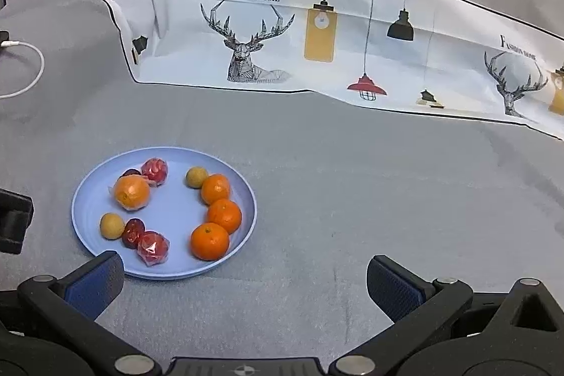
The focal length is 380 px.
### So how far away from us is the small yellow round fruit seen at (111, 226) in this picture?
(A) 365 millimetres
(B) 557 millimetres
(A) 365 millimetres

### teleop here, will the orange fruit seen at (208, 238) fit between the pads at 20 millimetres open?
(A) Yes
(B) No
(B) No

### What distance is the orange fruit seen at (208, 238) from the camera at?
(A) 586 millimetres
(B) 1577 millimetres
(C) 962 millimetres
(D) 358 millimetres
(D) 358 millimetres

